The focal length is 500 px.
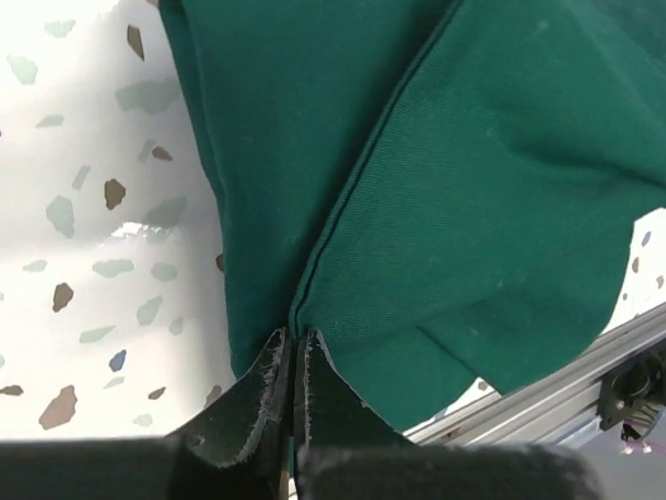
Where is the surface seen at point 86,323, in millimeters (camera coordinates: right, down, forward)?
(-107, 32, 212)

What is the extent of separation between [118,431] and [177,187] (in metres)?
0.122

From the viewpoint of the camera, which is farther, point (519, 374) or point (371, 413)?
point (519, 374)

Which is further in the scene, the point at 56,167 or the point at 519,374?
the point at 519,374

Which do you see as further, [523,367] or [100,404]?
[523,367]

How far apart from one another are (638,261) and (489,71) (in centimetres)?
36.9

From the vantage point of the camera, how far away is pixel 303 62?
6.46 inches

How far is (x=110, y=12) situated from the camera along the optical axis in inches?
7.15

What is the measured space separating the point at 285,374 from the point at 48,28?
15.5cm

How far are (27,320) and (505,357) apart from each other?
23.4 centimetres

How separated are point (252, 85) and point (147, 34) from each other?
0.208 feet

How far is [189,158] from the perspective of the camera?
0.701 ft

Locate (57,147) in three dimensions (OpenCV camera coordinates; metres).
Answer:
(-0.105, -0.039, 0.186)

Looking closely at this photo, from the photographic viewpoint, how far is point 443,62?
6.73 inches

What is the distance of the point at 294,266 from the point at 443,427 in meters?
0.280

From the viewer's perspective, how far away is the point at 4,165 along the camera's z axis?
0.587 feet

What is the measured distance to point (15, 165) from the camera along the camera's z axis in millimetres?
181

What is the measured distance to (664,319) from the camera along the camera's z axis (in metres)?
0.527

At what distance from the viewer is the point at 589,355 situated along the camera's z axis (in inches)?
18.35

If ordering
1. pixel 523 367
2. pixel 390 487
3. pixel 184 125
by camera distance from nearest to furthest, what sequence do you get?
pixel 390 487
pixel 184 125
pixel 523 367

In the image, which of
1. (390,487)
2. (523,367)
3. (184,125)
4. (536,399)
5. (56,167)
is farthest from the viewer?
(536,399)

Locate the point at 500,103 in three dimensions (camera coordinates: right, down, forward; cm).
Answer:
(6.2, -5.4, 18.1)

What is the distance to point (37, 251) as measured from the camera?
0.635ft
